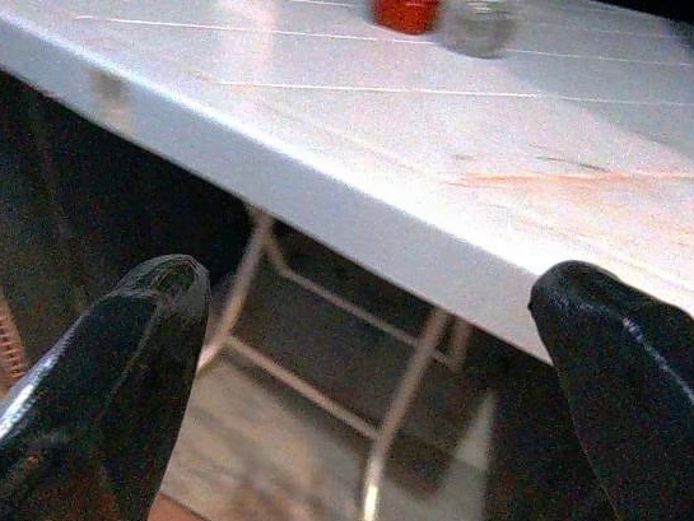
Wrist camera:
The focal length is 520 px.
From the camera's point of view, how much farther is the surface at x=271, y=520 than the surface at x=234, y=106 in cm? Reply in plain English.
Around 57.0 cm deeper.
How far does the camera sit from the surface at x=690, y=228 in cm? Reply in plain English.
Around 23.8 cm.
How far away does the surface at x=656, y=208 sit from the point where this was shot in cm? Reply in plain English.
Depth: 24.9 cm.
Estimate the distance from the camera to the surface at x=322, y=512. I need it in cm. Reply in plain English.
It's roughly 85.5 cm from the lens.
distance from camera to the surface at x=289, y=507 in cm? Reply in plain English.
85.6 cm, roughly.
